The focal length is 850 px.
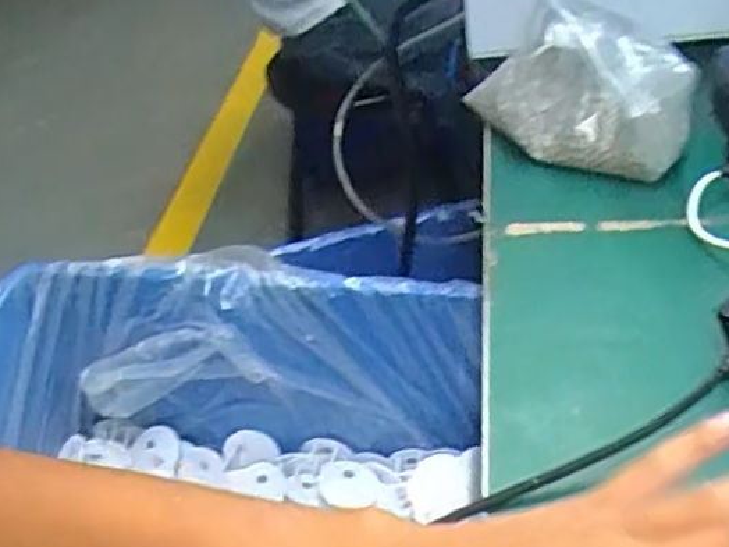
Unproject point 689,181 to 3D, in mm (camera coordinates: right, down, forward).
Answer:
(208, -59, 537)

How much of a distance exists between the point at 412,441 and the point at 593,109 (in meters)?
0.422

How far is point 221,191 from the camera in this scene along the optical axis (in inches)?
68.20

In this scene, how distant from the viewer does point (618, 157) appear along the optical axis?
557mm

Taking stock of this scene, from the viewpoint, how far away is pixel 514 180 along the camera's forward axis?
0.573 metres

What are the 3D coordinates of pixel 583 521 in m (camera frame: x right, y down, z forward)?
(0.080, 0.090, 0.310)

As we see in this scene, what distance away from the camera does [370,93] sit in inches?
46.15

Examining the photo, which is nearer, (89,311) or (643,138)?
(643,138)

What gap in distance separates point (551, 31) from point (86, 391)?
1.790 feet

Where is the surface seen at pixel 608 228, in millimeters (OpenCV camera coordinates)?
(155, -28, 535)

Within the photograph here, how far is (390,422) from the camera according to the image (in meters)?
0.849

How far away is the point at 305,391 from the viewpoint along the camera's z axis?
83.1cm

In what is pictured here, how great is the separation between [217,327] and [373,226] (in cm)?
44.7

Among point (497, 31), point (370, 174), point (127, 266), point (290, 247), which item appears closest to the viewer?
point (497, 31)

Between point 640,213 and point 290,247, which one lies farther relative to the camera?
point 290,247

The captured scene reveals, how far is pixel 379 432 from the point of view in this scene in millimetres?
858

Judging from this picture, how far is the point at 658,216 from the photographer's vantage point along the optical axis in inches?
20.92

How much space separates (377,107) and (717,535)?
98.8cm

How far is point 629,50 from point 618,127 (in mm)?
52

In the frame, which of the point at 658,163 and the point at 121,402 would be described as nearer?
the point at 658,163

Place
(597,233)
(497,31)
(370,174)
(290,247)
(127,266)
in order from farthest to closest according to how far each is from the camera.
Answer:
1. (370,174)
2. (290,247)
3. (127,266)
4. (497,31)
5. (597,233)

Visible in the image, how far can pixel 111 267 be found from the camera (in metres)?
0.798

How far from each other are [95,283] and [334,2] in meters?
0.464
